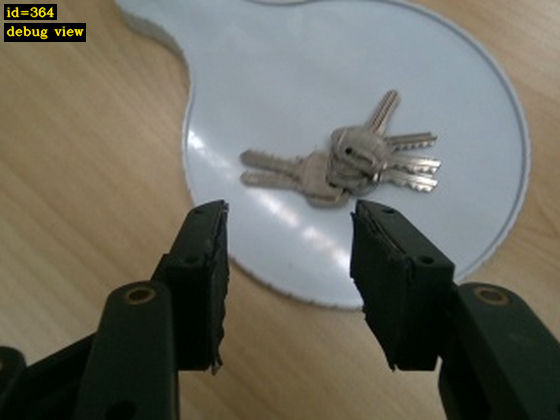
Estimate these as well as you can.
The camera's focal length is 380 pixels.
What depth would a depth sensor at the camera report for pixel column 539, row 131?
around 20.4 centimeters

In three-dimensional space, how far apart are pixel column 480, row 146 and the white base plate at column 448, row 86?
around 3.5 centimeters

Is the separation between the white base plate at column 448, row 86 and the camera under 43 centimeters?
yes

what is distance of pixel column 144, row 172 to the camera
around 20.0 centimeters

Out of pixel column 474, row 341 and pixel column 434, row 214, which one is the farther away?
pixel column 434, row 214

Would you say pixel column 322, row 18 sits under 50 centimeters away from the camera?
yes

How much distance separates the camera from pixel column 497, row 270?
around 18.6 centimeters

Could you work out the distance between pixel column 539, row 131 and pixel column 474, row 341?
around 18.6 centimeters

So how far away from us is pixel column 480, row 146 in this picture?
around 19.0 centimeters

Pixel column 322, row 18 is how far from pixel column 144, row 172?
around 12.9 centimeters

